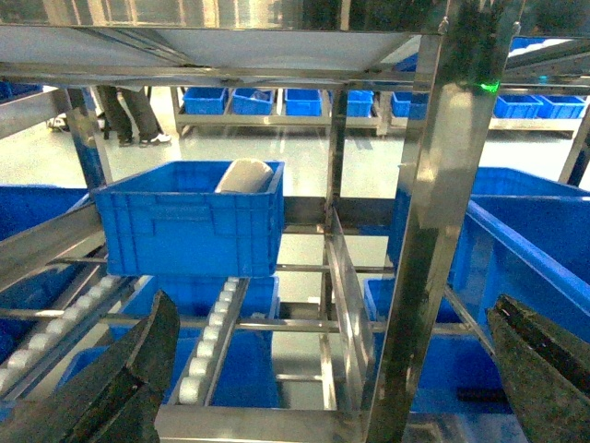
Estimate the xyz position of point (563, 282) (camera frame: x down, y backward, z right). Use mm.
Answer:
(51, -353, 250)

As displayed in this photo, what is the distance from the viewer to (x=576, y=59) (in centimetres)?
39.4

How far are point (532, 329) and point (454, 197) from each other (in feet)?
0.55

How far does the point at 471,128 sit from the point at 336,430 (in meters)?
0.33

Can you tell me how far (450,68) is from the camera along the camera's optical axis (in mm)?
201

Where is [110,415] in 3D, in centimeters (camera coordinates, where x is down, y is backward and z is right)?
(3.8, -7.4, -3.9)

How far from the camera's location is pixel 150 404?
3.42 inches

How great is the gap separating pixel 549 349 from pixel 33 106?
3.376 ft

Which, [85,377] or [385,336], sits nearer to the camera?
[85,377]

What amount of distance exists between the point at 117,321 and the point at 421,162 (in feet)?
1.97

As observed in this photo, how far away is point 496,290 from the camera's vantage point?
0.50m

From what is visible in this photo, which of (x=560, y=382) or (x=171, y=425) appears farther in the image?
(x=171, y=425)

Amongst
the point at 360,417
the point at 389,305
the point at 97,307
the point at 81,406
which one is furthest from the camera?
the point at 97,307

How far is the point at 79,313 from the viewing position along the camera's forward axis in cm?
58.7

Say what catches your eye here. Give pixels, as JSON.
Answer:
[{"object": "steel shelf rack", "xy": [433, 230]}]

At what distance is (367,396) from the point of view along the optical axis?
1.209 ft

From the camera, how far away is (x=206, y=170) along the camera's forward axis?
102.9 cm

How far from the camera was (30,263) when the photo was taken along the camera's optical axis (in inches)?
30.92
